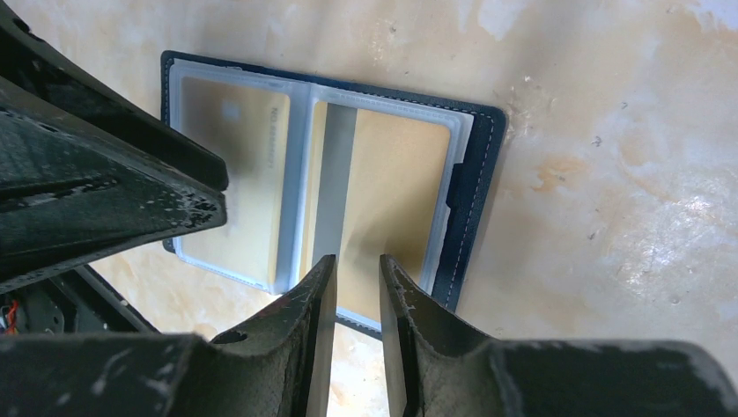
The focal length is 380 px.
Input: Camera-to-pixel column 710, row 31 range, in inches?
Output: 3.9 inches
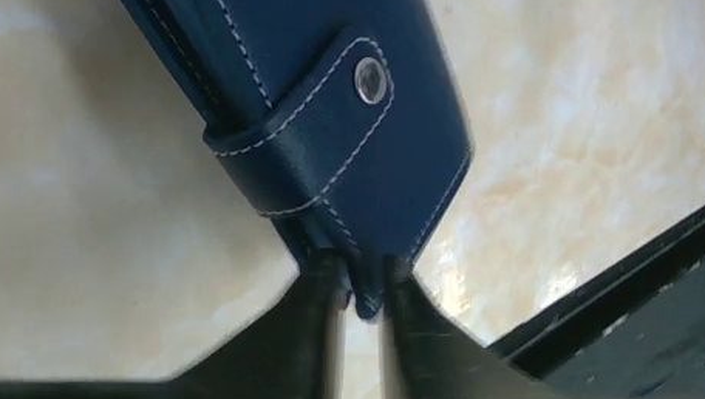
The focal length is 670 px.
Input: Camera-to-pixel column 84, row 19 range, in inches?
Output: 5.4 inches
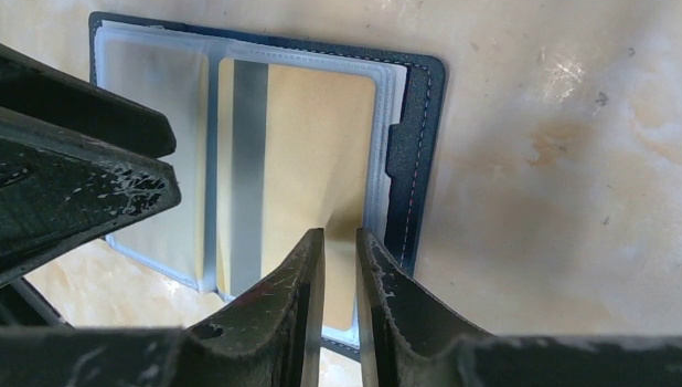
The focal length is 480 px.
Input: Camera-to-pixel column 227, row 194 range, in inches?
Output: 7.0 inches
